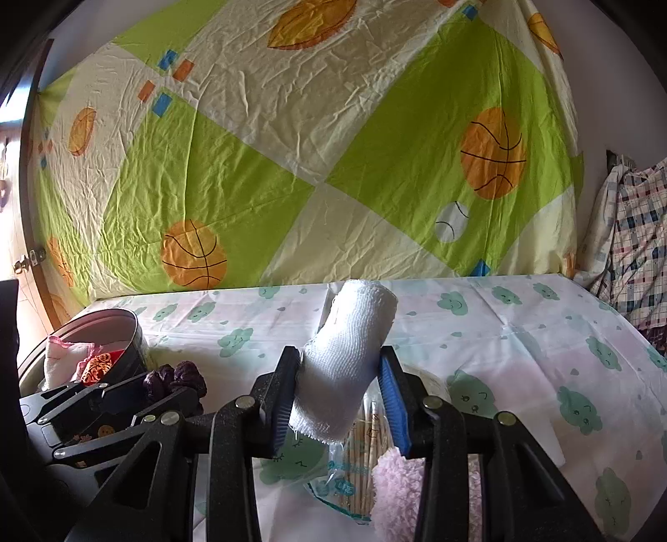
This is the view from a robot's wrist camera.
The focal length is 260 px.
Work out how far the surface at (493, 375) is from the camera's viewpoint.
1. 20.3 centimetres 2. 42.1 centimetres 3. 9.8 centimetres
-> 1
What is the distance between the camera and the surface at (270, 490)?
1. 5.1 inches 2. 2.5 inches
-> 1
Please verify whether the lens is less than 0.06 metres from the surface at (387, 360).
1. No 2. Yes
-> 1
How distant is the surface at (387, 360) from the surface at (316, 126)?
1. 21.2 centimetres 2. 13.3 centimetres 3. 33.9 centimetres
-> 3
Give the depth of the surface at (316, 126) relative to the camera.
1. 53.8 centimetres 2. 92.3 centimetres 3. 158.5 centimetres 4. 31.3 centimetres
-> 4
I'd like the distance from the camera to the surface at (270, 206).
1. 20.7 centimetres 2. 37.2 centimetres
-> 2
